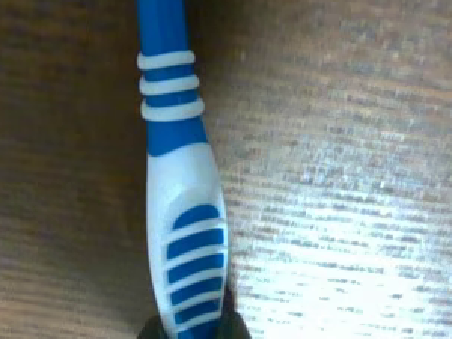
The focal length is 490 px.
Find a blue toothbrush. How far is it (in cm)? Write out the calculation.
Pixel: (184, 189)
Edge pixels: (148, 164), (214, 161)
Apparent size = √((214 - 148)² + (164 - 161)²) = 66 px
Physical size ≈ 1.0 cm
Distance from the camera = focal length · physical size / apparent size = 490 · 1.0 / 66 = 7.4 cm
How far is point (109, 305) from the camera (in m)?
0.097
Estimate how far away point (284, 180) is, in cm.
8.5
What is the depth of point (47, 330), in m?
0.100
